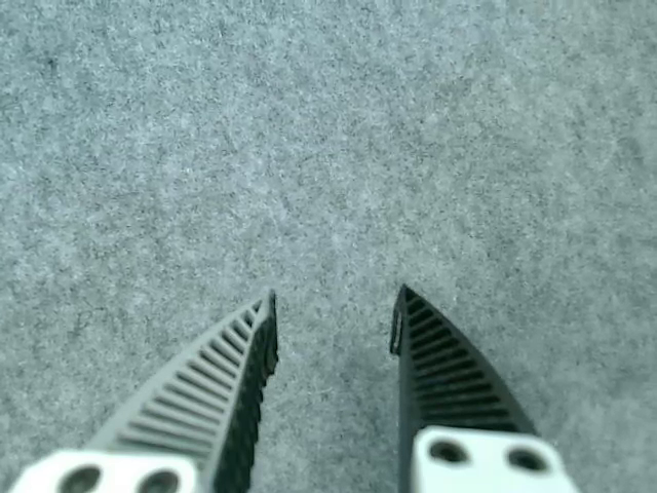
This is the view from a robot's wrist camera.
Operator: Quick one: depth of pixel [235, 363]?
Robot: 102 millimeters
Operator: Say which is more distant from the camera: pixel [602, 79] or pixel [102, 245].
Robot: pixel [602, 79]
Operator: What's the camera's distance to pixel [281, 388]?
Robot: 207 millimeters
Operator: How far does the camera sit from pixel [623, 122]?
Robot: 252 millimeters
